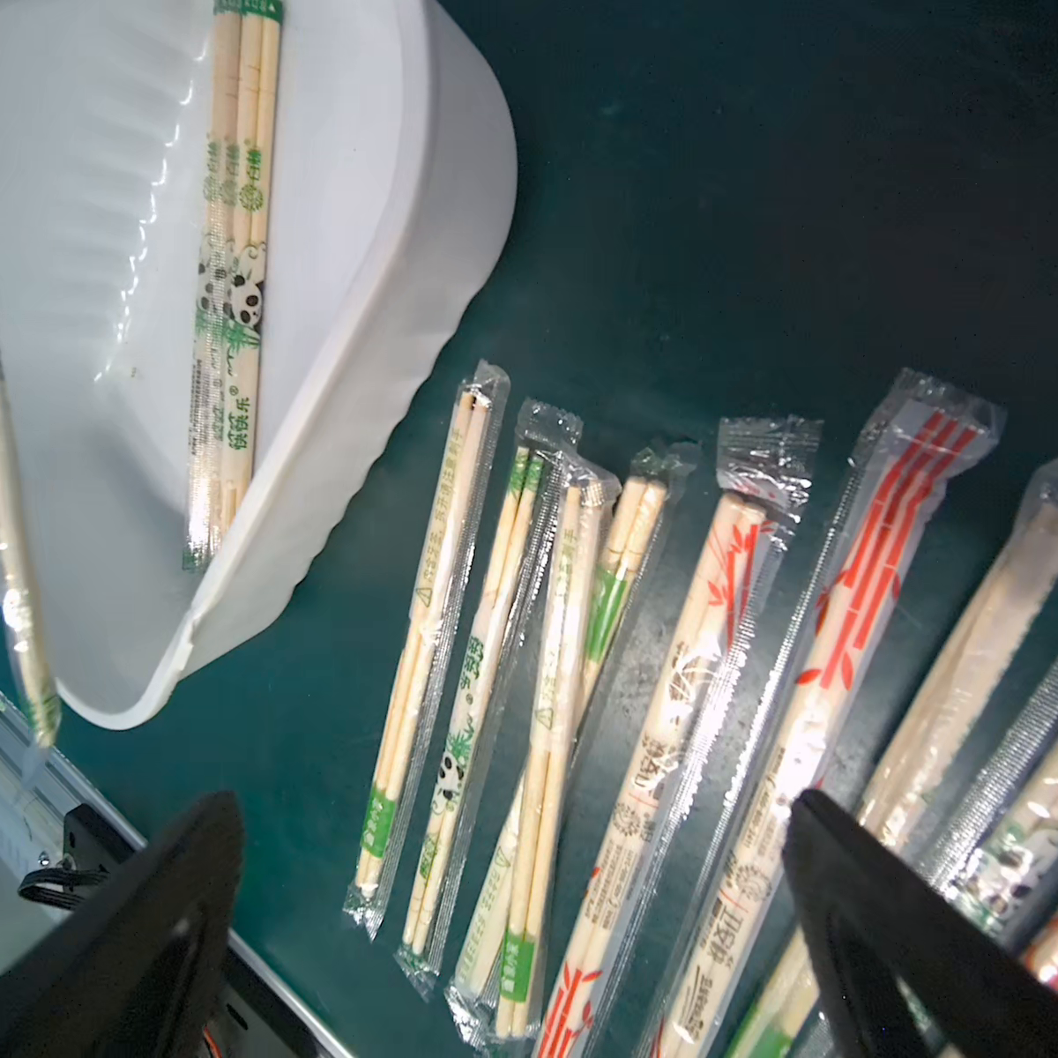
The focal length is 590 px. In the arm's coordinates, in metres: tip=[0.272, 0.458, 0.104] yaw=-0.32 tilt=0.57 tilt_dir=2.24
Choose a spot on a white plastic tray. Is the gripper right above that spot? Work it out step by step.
White plastic tray: pixel (85, 78)
Going straight down, the gripper lands at: (648, 646)
Error right in the image ≈ -0.189 m
Error up in the image ≈ 0.164 m
Image right, in the arm's axes = (cos(yaw), sin(yaw)) = (cos(-0.32), sin(-0.32)) = (0.949, -0.315)
Image up, in the arm's axes = (-sin(yaw), cos(yaw)) = (0.315, 0.949)
Move = error right × image right + error up × image up = -0.189 × (0.949, -0.315) + 0.164 × (0.315, 0.949) = (-0.128, 0.215) m
Goal = tip + move = (0.272, 0.458) + (-0.128, 0.215) = (0.144, 0.673) m
Length of the move = √((-0.128)² + 0.215²) = 0.250 m
Lined up (within 0.02 m)? 0.250 ≥ 0.02, so no
